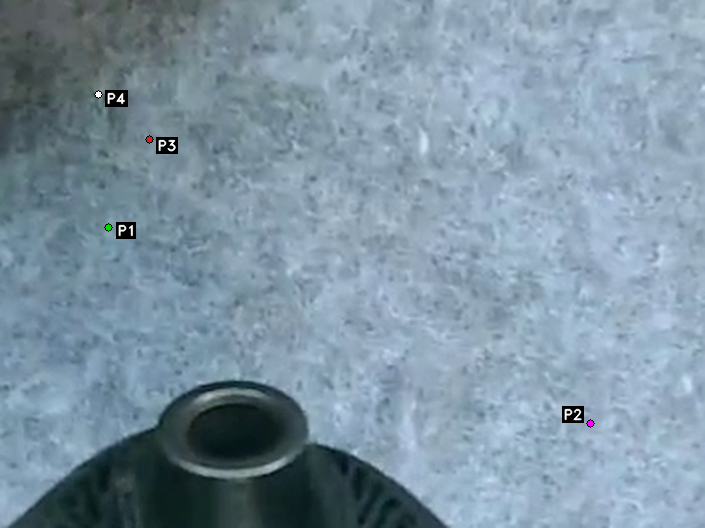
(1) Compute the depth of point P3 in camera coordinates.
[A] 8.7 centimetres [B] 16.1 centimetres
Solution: B
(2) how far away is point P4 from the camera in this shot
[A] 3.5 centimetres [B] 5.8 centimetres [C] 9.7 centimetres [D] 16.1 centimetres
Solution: D
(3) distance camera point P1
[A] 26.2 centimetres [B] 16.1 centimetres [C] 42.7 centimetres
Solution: B
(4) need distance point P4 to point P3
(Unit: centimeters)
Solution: 1.2 centimetres
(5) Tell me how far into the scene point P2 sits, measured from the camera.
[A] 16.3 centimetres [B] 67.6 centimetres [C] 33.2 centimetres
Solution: A
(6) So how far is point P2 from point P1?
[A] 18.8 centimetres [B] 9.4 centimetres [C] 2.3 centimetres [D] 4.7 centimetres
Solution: B
